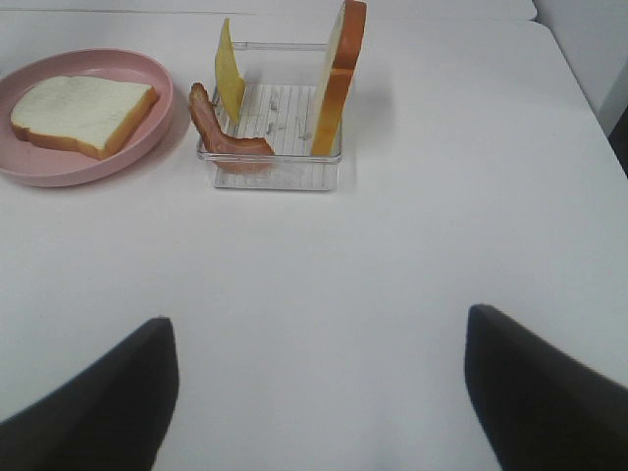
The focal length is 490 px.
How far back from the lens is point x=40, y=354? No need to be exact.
Close to 37 cm.
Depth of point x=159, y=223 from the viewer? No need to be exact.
Roughly 45 cm from the viewpoint.
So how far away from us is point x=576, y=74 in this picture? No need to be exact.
59 cm from the camera.
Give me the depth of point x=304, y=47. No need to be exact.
Looks like 55 cm.
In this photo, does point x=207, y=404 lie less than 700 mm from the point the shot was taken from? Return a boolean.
true
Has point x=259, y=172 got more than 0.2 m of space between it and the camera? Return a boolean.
true
